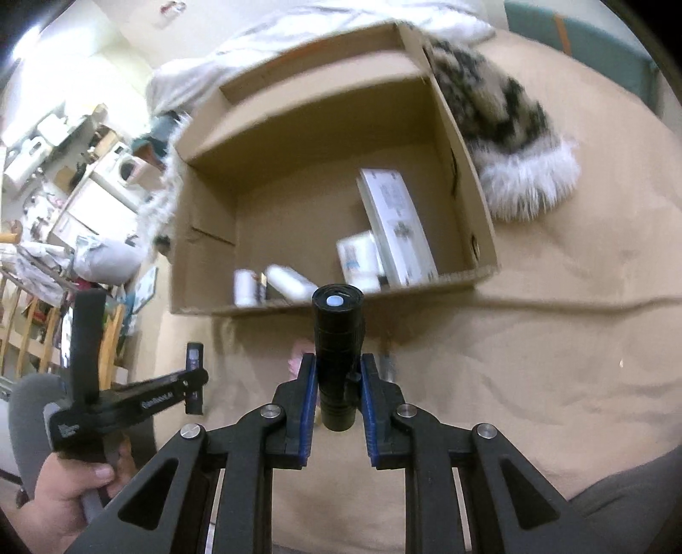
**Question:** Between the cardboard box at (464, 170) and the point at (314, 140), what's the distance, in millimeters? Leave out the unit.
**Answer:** 165

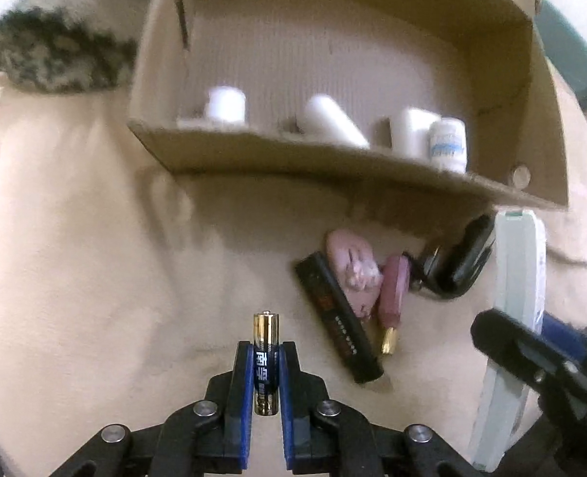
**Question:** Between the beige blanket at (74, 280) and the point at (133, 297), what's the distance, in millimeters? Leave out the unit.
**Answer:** 39

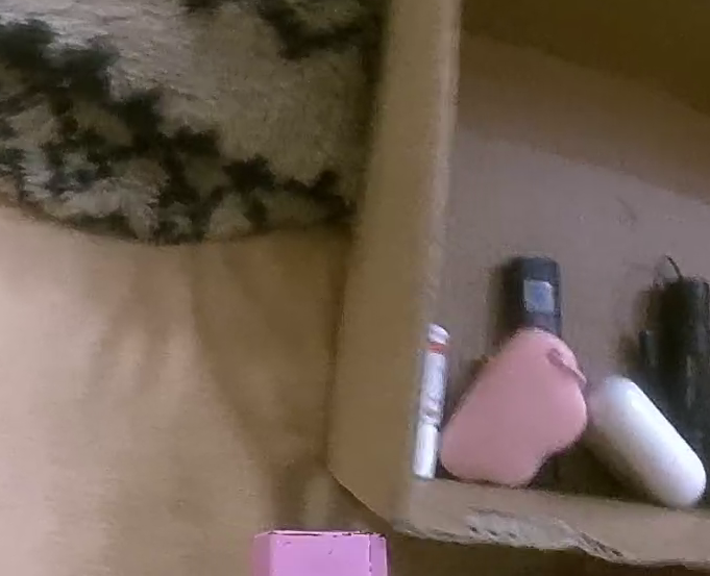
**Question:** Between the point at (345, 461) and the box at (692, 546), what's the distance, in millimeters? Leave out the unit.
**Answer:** 92

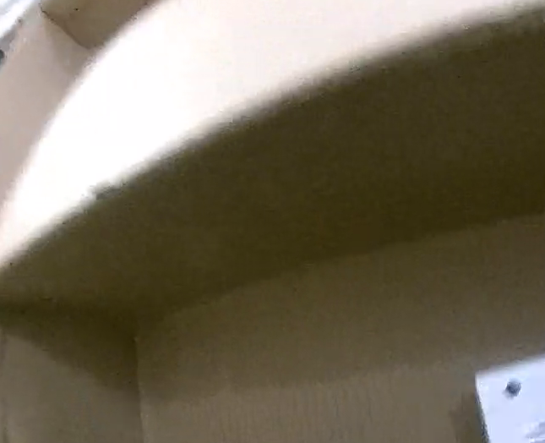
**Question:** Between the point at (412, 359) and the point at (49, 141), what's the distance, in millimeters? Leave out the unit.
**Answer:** 176

